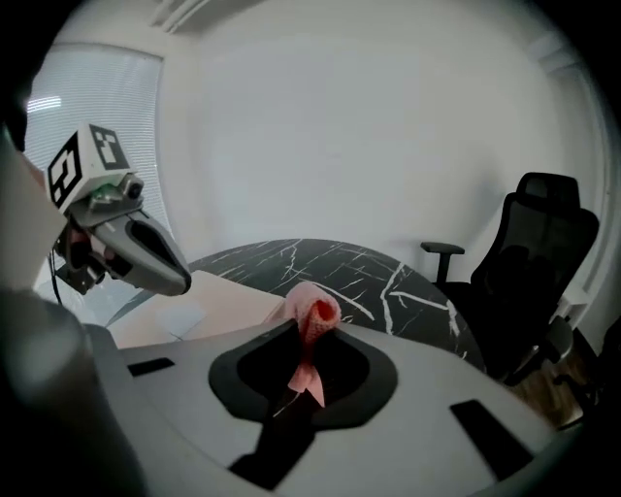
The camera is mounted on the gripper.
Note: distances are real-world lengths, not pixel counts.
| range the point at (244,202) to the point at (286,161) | 39 cm. |
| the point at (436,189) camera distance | 56 cm. |
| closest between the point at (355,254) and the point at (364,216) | The point at (355,254). |
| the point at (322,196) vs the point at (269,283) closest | The point at (269,283). |
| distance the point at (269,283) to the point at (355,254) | 24 cm. |
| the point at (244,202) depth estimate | 89 cm. |
